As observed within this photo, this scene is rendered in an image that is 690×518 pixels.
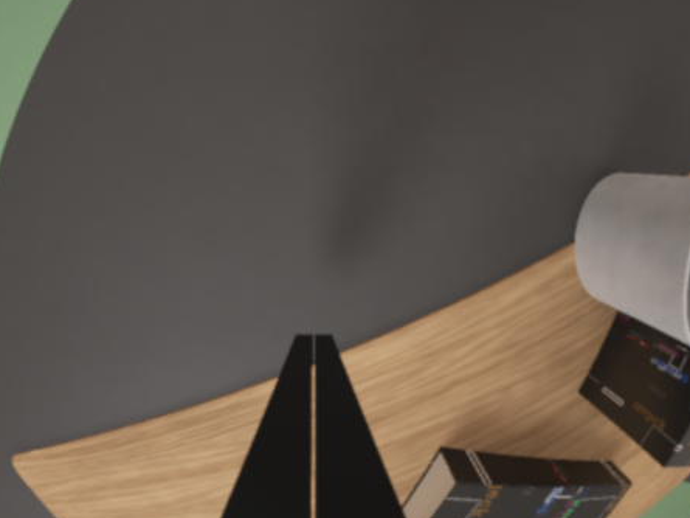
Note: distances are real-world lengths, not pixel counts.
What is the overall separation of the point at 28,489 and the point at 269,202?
0.998ft

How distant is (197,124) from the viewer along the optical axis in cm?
15.9

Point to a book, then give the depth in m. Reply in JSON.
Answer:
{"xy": [512, 497], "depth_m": 0.184}

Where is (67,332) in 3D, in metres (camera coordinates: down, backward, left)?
(0.042, -0.171, 0.154)

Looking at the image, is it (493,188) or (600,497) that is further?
(600,497)

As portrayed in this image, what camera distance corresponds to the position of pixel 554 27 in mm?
166

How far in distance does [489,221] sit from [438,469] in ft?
0.478

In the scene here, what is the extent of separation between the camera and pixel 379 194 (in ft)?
0.574

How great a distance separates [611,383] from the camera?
7.34 inches

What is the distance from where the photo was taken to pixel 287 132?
16.5 centimetres

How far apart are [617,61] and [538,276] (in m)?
0.147

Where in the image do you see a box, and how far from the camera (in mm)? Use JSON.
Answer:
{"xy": [667, 391], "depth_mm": 145}

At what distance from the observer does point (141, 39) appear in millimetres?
146

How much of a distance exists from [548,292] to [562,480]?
131 mm

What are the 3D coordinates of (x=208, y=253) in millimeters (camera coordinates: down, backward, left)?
(-3, -172, 64)

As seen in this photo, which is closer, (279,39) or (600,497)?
(279,39)

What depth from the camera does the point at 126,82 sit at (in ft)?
0.491

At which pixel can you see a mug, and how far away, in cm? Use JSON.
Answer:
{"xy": [656, 245], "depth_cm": 12.9}

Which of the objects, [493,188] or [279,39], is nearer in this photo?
[279,39]

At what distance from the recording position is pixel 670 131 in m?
0.187
